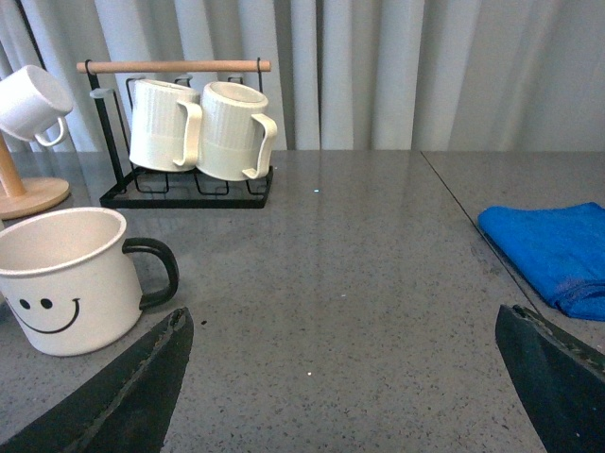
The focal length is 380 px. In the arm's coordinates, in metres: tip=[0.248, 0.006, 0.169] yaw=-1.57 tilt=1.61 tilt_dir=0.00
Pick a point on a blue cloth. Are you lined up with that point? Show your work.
Blue cloth: pixel (555, 245)
Where the gripper would land if lowered straight down: below the picture
Gap right in the picture: about 0.248 m
Gap up in the picture: about 0.255 m
Picture right, in the arm's axes = (cos(yaw), sin(yaw)) = (cos(-1.57), sin(-1.57)) = (0.001, -1.000)
Picture up, in the arm's axes = (-sin(yaw), cos(yaw)) = (1.000, 0.001)
Move = gap right * picture right + gap up * picture up = 0.248 * (0.001, -1.000) + 0.255 * (1.000, 0.001) = (0.255, -0.248) m
Target = tip + move = (0.248, 0.006) + (0.255, -0.248) = (0.503, -0.242) m
Distance to move = sqrt(0.255^2 + (-0.248)^2) = 0.356 m
Lined up (within 0.02 m)? 0.356 >= 0.02, so no
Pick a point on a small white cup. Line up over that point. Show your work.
Small white cup: pixel (166, 110)
Where the gripper would land if lowered straight down: below the picture
Gap right in the picture: about -0.165 m
Gap up in the picture: about 0.368 m
Picture right, in the arm's axes = (cos(yaw), sin(yaw)) = (cos(-1.57), sin(-1.57)) = (0.001, -1.000)
Picture up, in the arm's axes = (-sin(yaw), cos(yaw)) = (1.000, 0.001)
Move = gap right * picture right + gap up * picture up = -0.165 * (0.001, -1.000) + 0.368 * (1.000, 0.001) = (0.368, 0.165) m
Target = tip + move = (0.248, 0.006) + (0.368, 0.165) = (0.616, 0.171) m
Distance to move = sqrt(0.368^2 + 0.165^2) = 0.403 m
Lined up before the move (within 0.02 m)? 0.403 >= 0.02, so no
